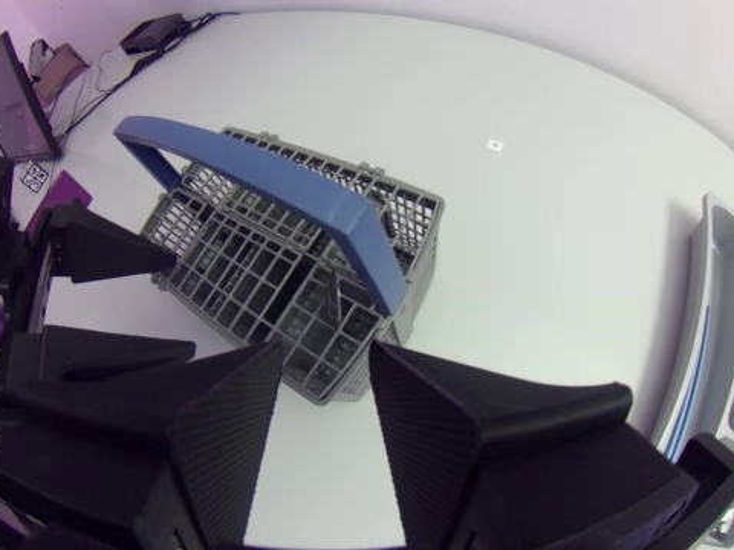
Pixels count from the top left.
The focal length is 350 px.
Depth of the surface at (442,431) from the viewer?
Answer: ~5.2 cm.
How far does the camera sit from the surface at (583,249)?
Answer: ~30.9 cm.
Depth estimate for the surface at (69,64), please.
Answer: ~110.3 cm.
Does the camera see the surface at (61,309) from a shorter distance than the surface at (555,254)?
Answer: No.
